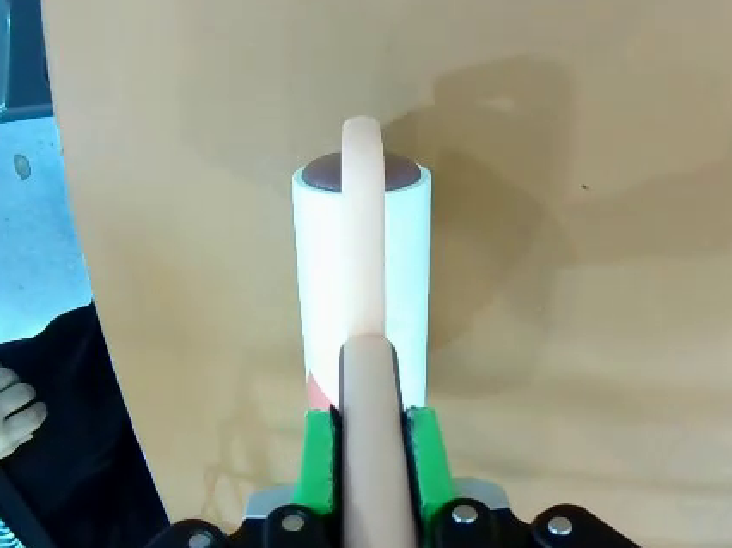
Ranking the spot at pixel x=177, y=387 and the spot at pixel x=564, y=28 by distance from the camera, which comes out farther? spot at pixel x=177, y=387
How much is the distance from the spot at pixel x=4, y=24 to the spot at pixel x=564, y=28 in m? 0.818
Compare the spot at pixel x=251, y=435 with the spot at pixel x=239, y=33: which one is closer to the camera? spot at pixel x=239, y=33
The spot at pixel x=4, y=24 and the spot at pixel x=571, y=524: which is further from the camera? spot at pixel x=4, y=24
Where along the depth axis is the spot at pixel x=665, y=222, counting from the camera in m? 0.203
